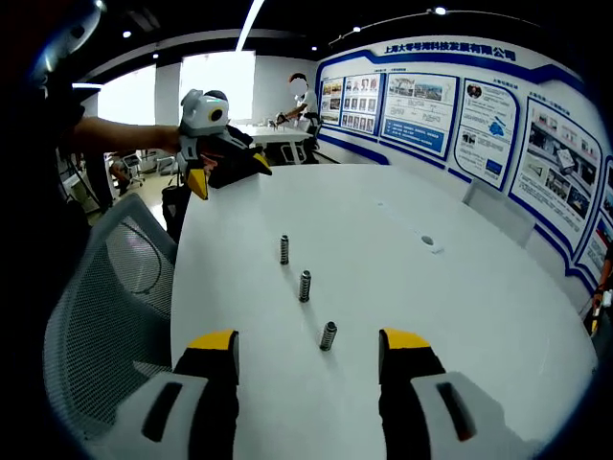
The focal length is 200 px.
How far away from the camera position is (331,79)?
3.286 m

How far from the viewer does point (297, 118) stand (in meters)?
2.519

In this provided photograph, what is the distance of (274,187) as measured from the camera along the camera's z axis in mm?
679

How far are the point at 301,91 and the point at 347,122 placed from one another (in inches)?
50.66

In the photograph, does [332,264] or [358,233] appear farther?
[358,233]

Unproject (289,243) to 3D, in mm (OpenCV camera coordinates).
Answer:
(-43, 14, 424)

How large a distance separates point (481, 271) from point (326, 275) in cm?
42.3

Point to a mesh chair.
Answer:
(105, 288)

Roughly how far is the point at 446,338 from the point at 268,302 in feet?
0.982

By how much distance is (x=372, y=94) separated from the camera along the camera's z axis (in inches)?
98.14

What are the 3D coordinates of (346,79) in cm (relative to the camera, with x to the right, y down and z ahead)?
(68.0, -296.9, 289.8)

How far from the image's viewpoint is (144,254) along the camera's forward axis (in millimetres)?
289

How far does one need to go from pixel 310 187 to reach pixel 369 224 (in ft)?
0.924

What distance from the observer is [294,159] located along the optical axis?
2.283 m

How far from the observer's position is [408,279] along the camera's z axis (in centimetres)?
35.8

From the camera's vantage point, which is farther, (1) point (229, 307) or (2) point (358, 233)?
(2) point (358, 233)

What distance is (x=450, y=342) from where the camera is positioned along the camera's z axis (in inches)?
9.30

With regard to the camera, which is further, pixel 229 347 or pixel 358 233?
pixel 358 233
